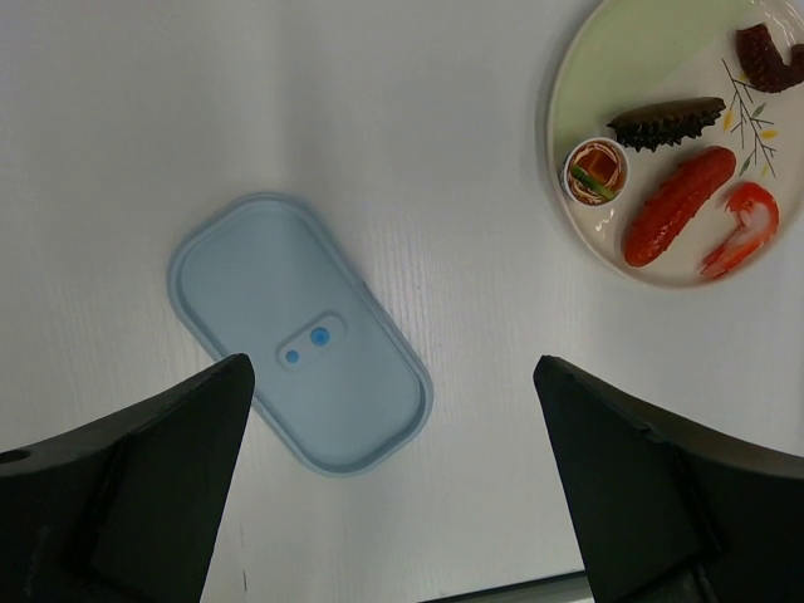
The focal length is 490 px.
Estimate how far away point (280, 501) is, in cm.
32.1
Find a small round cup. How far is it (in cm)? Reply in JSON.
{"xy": [609, 143], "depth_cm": 29.5}
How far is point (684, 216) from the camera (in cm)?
30.7
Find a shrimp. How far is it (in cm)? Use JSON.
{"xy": [755, 206], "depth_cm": 33.8}
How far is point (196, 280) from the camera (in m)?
0.288
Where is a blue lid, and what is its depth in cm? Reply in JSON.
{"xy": [264, 288], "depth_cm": 29.5}
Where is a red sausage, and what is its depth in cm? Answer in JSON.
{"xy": [699, 176], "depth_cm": 30.6}
